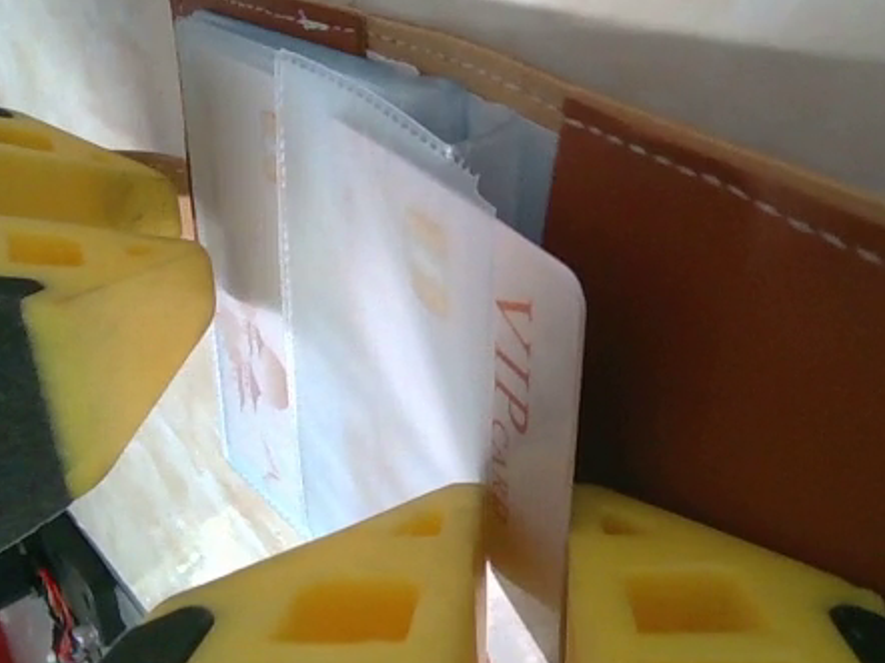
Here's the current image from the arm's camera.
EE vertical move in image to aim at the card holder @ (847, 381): up
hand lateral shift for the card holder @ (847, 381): 27 mm right
